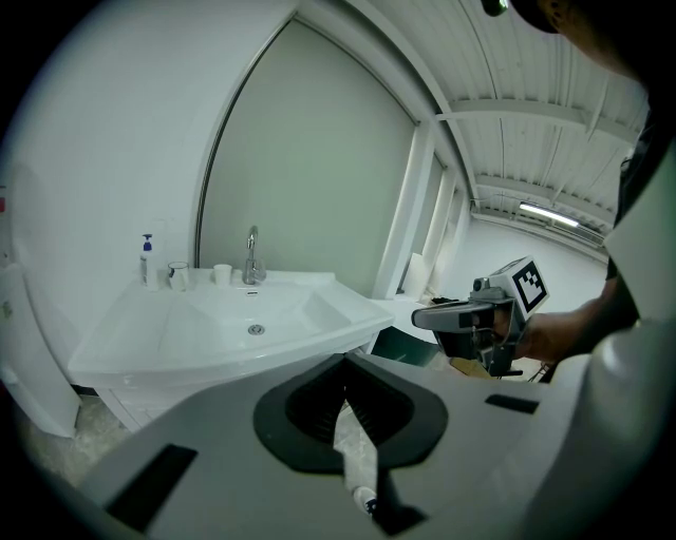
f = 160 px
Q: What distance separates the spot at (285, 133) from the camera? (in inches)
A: Close to 27.9 inches.
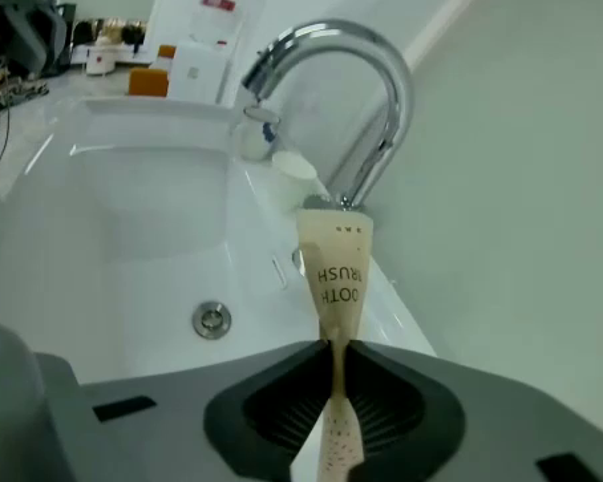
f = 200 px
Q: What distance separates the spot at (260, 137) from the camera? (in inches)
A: Close to 15.1 inches.
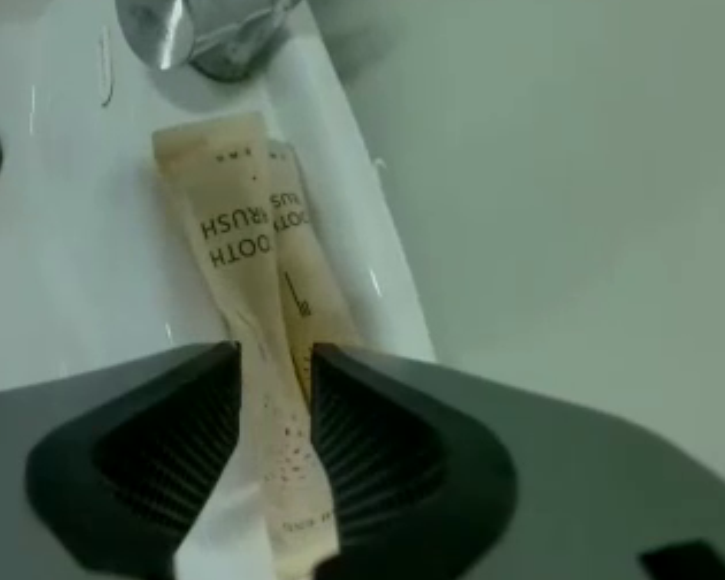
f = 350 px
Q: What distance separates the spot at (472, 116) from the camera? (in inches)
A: Close to 11.3 inches.
